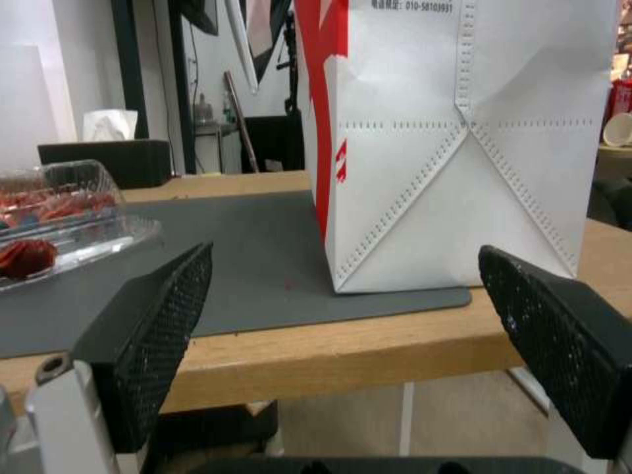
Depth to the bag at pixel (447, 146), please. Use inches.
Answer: 9.0
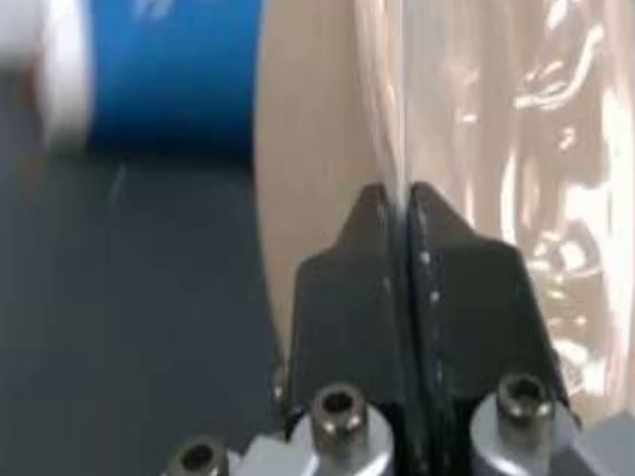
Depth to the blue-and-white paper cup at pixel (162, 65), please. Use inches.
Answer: 12.7
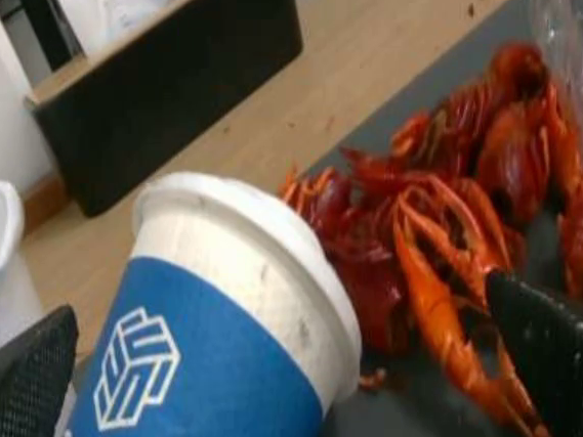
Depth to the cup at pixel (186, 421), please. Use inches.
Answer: 5.0
